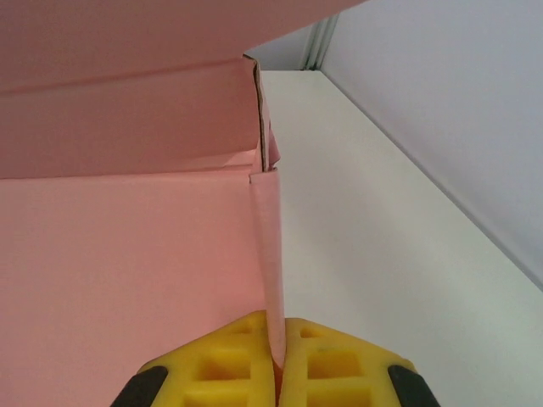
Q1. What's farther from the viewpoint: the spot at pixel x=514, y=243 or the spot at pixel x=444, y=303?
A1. spot at pixel x=514, y=243

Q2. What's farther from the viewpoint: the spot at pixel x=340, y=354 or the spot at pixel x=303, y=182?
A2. spot at pixel x=303, y=182

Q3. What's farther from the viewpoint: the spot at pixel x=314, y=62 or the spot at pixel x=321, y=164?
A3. spot at pixel x=314, y=62

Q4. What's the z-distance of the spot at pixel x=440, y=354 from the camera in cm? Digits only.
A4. 32.7

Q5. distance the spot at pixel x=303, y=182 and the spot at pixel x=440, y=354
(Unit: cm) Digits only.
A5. 25.5

